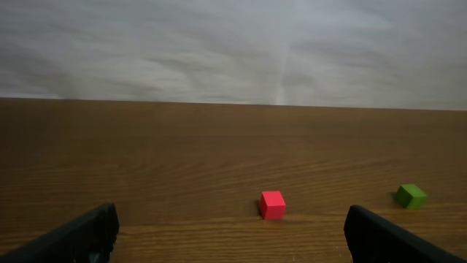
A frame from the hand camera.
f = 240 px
### What's the camera depth reading for the red cube at pixel [272, 204]?
Estimated at 12.2 in.

### how wide the red cube at pixel [272, 204] is?
Maybe 1.4 in.

### What depth would a depth sensor at the camera report for the green cube at pixel [412, 196]?
Estimated at 13.9 in.

### In this picture, how far from the camera is the wooden table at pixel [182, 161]?
Maybe 16.3 in.

